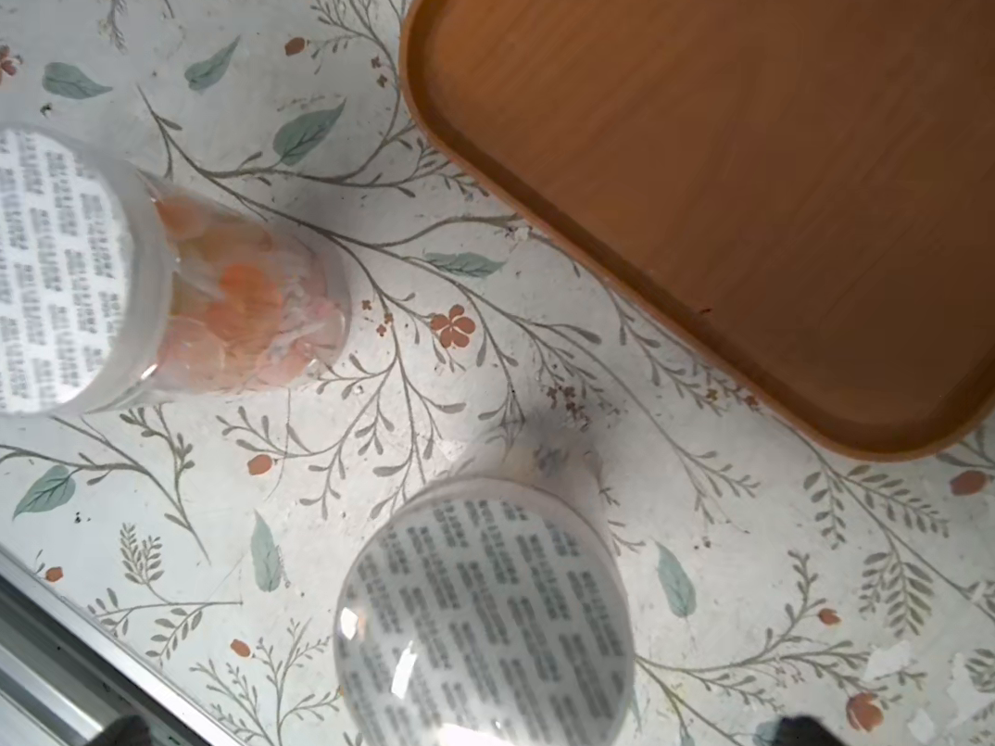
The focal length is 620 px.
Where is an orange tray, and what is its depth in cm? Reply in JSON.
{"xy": [848, 92], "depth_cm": 20.0}
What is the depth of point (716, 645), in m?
0.220
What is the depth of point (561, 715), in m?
0.108
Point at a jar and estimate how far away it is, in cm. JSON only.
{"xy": [82, 284], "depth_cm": 12.0}
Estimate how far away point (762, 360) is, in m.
0.210
